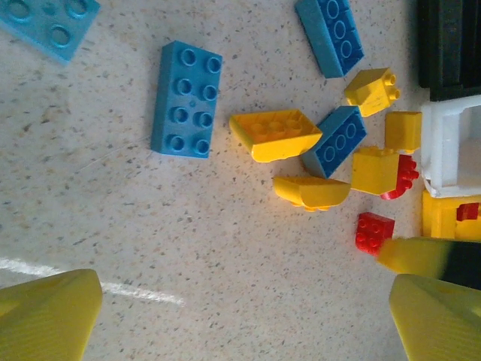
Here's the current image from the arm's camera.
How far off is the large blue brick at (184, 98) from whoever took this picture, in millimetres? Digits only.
169

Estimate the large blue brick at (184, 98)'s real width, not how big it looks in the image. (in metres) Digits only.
0.035

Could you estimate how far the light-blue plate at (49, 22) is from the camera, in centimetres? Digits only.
12.7

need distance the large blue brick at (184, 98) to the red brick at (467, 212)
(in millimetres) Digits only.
455

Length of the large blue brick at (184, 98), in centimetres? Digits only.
6.2

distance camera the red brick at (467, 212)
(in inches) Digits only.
16.7

